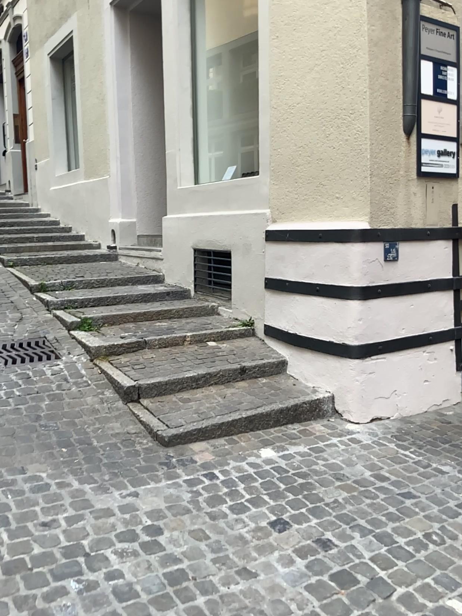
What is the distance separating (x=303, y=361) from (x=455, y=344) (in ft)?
3.83

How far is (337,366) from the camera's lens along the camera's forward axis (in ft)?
12.3

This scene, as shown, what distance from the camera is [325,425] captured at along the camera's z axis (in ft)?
11.8

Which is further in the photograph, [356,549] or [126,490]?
[126,490]

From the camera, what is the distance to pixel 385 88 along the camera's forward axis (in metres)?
3.60

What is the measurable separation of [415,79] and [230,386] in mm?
2295

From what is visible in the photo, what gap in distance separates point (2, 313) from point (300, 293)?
2466mm

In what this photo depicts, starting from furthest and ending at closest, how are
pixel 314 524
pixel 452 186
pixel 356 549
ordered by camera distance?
1. pixel 452 186
2. pixel 314 524
3. pixel 356 549

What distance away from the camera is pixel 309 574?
223cm

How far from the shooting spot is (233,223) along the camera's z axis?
4.87 meters

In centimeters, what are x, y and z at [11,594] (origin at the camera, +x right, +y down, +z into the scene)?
(-71, 93, 196)

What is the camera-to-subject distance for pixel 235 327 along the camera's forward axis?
4.73m

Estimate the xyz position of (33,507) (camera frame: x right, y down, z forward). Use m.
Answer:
(-0.81, 0.81, 2.46)

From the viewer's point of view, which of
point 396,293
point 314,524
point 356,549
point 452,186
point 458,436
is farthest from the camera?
point 452,186

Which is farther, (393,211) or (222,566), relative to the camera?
(393,211)

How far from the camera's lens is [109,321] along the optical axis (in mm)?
4690

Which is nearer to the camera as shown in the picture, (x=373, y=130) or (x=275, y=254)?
(x=373, y=130)

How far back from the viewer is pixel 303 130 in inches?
160

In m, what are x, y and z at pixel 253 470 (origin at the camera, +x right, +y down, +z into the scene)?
(0.11, 0.81, 2.99)

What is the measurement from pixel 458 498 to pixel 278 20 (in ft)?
10.9

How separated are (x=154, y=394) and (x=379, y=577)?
1829 mm

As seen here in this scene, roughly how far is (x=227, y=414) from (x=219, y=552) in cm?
123

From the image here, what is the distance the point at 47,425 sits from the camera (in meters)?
3.21
